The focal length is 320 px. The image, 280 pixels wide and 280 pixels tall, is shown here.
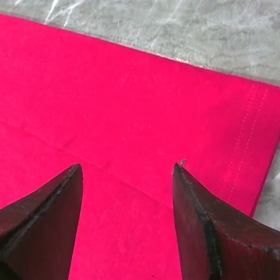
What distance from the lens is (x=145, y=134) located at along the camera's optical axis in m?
0.24

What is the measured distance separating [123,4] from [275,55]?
11.6 centimetres

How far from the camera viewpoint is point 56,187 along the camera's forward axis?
11.2 cm

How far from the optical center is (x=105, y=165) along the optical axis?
25.4cm

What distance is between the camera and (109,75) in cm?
24.6

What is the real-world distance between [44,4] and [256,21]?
0.580 ft

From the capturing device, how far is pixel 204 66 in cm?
21.8

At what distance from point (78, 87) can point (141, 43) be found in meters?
0.06

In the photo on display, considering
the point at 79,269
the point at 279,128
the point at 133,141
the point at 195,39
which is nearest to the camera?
the point at 279,128

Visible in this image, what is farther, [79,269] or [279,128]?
[79,269]

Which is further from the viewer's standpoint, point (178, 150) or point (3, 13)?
point (3, 13)

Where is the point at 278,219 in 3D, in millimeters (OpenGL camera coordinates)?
(88, -50, -204)

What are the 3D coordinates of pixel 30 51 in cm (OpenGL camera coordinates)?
(-9.6, 7.7, -27.7)

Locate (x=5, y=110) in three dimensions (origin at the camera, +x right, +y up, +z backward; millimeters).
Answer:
(-123, 28, -294)

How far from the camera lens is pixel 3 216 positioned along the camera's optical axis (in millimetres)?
87

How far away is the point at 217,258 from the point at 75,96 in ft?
0.71

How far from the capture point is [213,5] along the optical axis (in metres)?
0.21

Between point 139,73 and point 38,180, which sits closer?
point 139,73

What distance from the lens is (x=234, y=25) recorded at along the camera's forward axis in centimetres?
20.7

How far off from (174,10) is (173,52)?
30 millimetres

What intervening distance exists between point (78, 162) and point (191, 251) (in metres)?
0.18

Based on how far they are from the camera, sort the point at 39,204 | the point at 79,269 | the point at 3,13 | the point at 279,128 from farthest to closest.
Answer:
the point at 3,13, the point at 79,269, the point at 279,128, the point at 39,204

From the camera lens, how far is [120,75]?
24.1 centimetres
